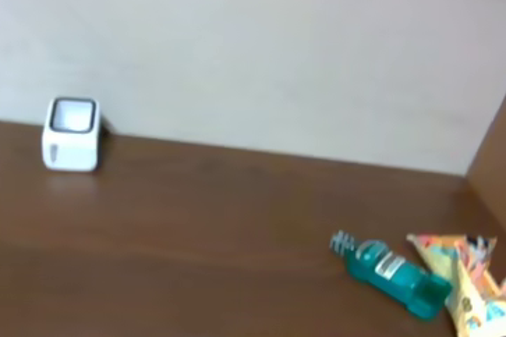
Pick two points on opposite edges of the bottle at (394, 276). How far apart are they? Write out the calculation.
True span ≈ 17.2 cm
Edge pixels: (332, 239), (442, 305)
Apparent span = sqrt((442 - 332)^2 + (305 - 239)^2) = 128 px
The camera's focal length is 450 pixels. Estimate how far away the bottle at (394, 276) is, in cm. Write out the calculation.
Depth = focal length * true span / apparent span = 450 * 17.2 / 128 = 60.5 cm
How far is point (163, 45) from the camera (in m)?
0.789
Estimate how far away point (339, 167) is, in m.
0.905
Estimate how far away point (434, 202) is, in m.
0.851
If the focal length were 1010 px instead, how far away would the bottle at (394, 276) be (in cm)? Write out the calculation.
Depth = focal length * true span / apparent span = 1010 * 17.2 / 128 = 135.7 cm
